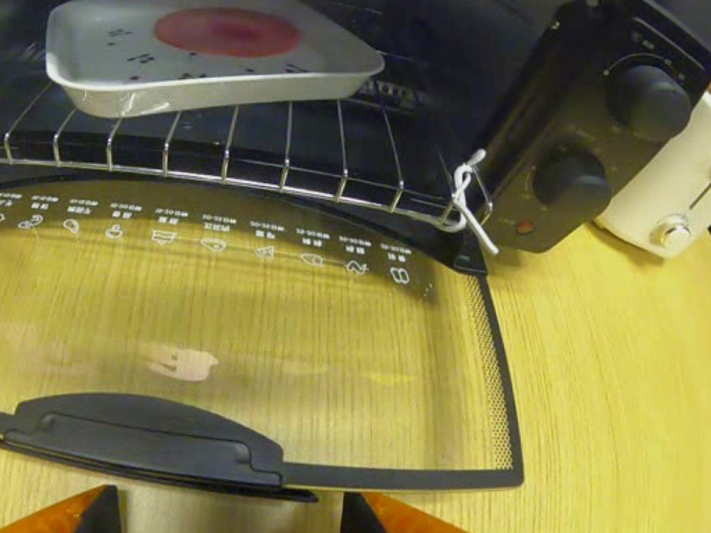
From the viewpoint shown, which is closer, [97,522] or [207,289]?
[97,522]

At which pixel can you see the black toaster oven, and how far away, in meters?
[589, 127], 0.167 meters

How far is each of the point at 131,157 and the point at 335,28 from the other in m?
0.155

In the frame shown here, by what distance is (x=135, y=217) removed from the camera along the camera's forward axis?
19.6 centimetres

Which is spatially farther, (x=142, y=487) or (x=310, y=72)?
(x=310, y=72)

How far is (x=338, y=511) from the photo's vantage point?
14.3cm

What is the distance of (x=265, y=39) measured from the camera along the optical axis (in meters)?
0.221

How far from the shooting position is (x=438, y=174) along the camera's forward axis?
206 millimetres

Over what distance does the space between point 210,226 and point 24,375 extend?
116mm

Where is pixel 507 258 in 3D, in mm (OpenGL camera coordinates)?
(98, 8, -274)

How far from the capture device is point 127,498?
11.8cm

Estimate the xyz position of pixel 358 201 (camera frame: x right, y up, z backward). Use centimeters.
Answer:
(0.2, 3.1, -18.9)

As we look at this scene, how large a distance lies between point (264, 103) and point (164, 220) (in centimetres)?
8.3

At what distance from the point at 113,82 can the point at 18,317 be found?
12.5 cm

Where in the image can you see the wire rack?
(228,147)

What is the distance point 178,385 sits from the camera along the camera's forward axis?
0.482 ft

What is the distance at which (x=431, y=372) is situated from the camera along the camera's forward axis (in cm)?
19.0

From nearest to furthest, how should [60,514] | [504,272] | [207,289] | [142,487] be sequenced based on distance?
[60,514] < [142,487] < [207,289] < [504,272]

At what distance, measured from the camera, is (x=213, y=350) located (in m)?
0.161

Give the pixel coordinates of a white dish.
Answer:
(115, 85)

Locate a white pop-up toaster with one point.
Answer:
(679, 182)
